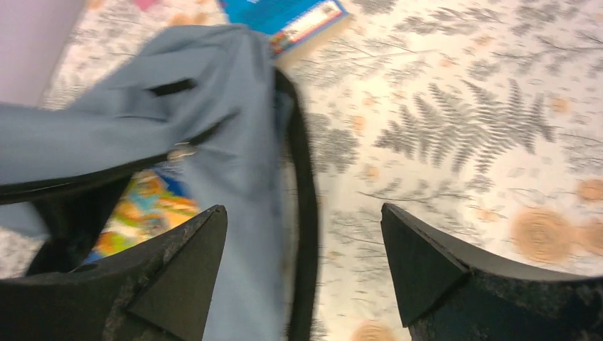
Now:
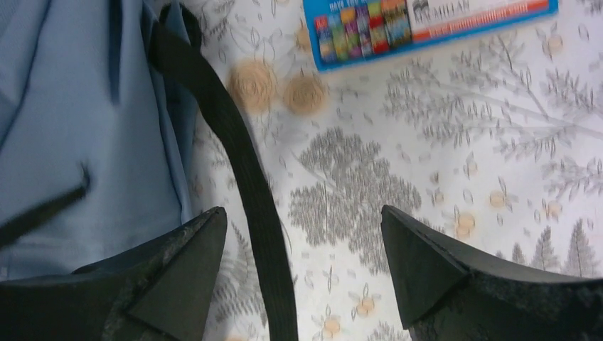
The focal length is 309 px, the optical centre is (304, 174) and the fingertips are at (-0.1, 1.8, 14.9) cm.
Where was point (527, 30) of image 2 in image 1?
[345, 28]
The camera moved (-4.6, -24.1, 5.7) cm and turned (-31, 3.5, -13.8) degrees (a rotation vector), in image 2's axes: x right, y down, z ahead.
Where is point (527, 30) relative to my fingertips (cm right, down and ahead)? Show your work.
Same point in image 1: (345, 28)
Lens distortion: small
Corrected for the turn = (345, 28) rotated by (31, -3.5, 13.8) degrees = (425, -255)
Disparity in y = -255 - 30 = -285 px
Pixels from centre = -255 - 174 = -429 px
Depth = (focal length * move down - pixels from centre * move ahead) / disparity = (309 * (-24.1) - (-429) * 5.7) / (-285) = (-7446.9 - (-2445.3)) / (-285) = -5001.6 / (-285) = 17.5 cm
Right of the camera: about 12.9 cm
Down from the camera: about -8.3 cm
Offset = (right, down, depth) - fingertips = (12.9, -8.3, 17.5) - (-0.1, 1.8, 14.9) = (13.0, -10.1, 2.6) cm
Would the fingertips close on that exact spot? no
